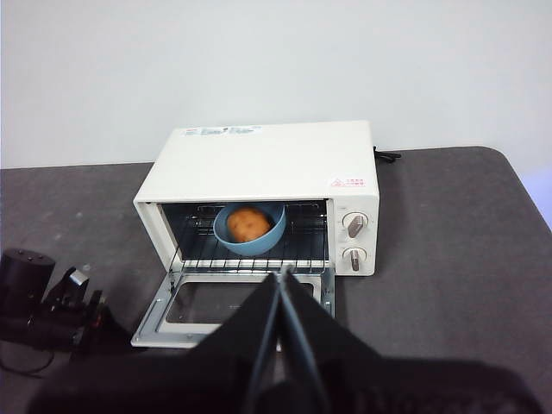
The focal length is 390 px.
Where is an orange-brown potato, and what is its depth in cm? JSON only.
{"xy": [249, 222], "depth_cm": 60.2}
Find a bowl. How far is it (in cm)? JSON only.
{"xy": [251, 251], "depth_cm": 62.4}
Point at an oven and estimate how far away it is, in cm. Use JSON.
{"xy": [266, 155], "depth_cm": 62.2}
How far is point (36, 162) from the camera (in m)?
1.034
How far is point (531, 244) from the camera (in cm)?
69.5
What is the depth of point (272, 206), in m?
0.650
